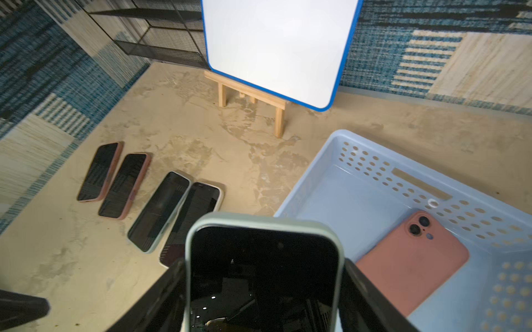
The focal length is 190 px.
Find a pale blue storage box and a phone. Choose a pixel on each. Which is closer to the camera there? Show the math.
Pale blue storage box: at (361, 187), depth ≈ 32.3 cm
Phone: at (97, 181), depth ≈ 46.1 cm
Comparison: 32.3 < 46.1
Answer: pale blue storage box
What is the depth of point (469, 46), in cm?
30.7
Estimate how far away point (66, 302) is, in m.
0.35
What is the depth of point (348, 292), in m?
0.08
